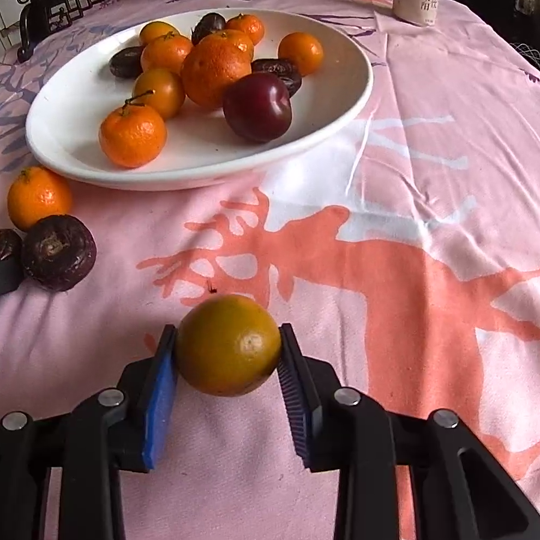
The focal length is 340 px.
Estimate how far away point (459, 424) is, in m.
0.062
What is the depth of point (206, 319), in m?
0.116
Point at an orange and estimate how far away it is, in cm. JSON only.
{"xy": [227, 345], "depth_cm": 11.0}
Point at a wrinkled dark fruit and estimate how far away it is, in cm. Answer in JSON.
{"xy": [58, 253], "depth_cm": 14.8}
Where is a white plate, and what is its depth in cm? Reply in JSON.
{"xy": [203, 153], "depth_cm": 19.4}
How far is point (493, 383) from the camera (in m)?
0.104
